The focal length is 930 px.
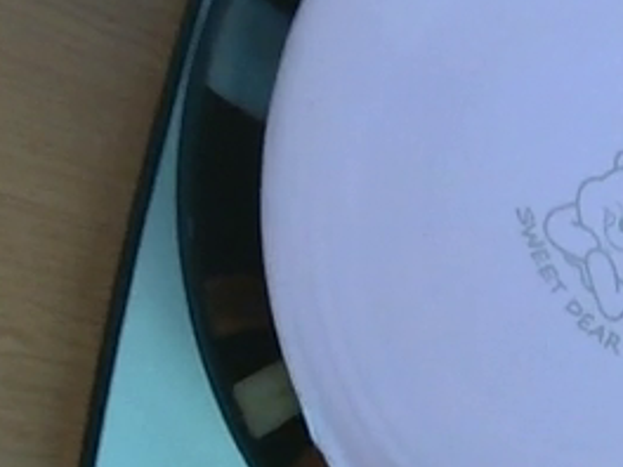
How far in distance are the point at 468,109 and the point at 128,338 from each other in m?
0.092

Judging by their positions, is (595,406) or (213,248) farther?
(595,406)

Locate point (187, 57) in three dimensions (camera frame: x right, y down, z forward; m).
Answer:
(-0.027, -0.039, 0.212)

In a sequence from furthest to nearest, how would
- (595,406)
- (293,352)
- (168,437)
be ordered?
(595,406), (168,437), (293,352)

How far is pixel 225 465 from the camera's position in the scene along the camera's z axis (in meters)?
0.205

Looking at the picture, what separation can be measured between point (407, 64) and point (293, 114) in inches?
1.74

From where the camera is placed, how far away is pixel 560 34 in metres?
0.226

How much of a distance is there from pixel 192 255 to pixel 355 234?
0.039m

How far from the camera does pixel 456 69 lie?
0.215 metres

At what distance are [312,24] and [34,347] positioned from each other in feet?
0.314

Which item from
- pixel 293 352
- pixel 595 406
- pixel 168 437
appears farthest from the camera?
pixel 595 406

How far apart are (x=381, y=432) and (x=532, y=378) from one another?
0.140ft

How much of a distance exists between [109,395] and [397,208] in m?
0.073

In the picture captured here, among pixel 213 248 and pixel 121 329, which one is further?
pixel 121 329

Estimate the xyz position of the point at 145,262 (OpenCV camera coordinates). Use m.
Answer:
(-0.035, 0.006, 0.205)

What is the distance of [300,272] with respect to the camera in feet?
0.605

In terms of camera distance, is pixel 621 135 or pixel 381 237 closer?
pixel 381 237

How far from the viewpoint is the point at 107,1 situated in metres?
0.225

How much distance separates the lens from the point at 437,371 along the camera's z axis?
20.6 cm

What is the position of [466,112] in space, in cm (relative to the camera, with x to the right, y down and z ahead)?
(3.6, -2.8, 21.5)

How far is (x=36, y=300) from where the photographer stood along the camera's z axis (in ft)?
0.704

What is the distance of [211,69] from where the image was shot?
182 millimetres

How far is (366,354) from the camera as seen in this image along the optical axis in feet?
0.652
